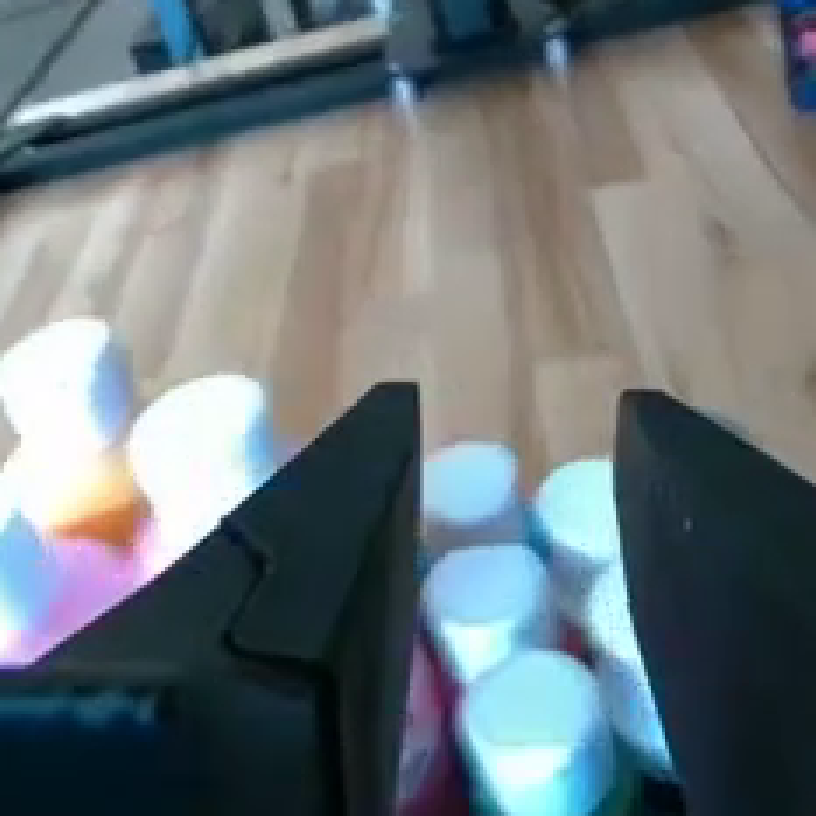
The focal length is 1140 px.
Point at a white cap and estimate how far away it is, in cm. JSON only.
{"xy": [534, 726], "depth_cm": 21.3}
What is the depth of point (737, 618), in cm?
7.5
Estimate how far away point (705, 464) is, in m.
0.087
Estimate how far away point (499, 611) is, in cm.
24.2
